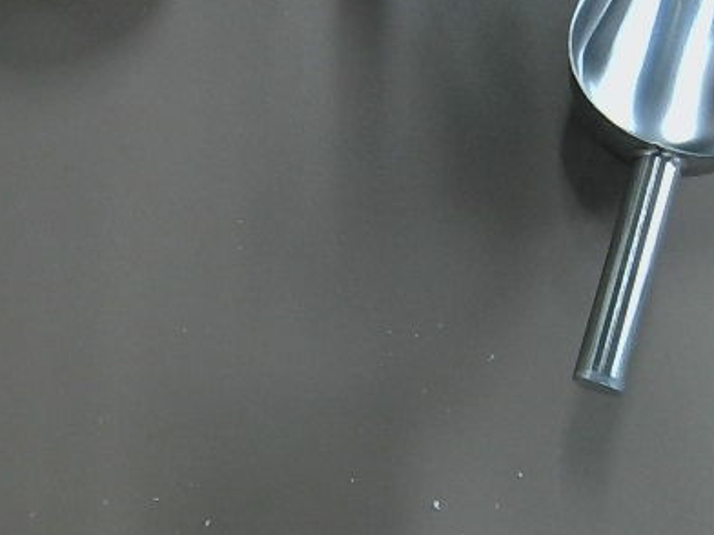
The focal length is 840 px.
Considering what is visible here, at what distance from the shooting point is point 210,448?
1.200 feet

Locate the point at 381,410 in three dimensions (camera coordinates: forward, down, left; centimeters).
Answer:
(36.2, 6.1, -1.1)

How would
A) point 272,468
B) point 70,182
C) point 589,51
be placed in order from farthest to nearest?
point 70,182, point 272,468, point 589,51

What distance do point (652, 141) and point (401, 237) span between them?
11.3 centimetres

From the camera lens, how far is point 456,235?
0.371 meters

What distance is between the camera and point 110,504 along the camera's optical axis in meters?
0.366

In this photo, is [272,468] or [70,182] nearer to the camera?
[272,468]

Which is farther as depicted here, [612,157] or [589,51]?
[612,157]

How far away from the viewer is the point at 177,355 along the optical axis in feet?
1.224

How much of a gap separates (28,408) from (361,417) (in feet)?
0.485

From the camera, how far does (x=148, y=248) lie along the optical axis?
0.382 metres

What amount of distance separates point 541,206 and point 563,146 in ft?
0.096

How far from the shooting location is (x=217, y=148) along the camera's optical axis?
387mm

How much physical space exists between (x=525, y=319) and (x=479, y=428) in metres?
0.050

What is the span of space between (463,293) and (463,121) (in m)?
0.079

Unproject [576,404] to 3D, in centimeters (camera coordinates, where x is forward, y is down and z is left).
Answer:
(35.5, 5.8, -9.2)

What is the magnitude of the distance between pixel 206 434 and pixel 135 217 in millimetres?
103

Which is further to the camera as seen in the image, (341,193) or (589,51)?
(341,193)

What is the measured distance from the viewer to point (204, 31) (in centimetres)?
39.6

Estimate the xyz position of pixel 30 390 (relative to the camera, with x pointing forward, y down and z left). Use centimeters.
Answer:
(37.7, 5.5, 14.5)

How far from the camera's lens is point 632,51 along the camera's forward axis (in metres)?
0.347

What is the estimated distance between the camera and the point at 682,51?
1.157 ft

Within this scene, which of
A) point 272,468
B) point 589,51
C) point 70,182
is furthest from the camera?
point 70,182
